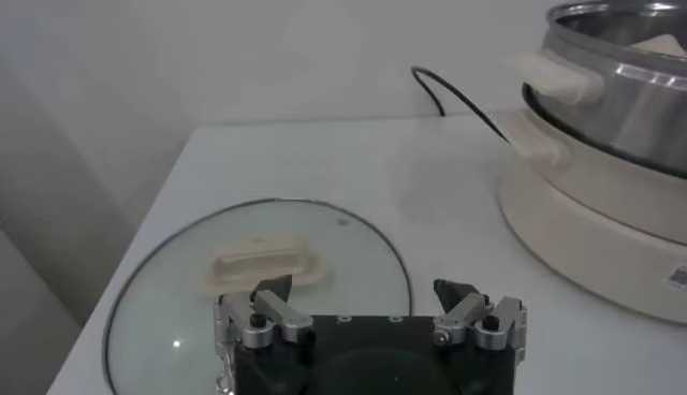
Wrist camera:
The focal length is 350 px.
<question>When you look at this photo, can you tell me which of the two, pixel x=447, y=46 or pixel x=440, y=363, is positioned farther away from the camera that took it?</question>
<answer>pixel x=447, y=46</answer>
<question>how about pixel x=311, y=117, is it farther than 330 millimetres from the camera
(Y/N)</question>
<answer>Y</answer>
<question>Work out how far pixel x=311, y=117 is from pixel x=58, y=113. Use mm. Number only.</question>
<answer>431</answer>
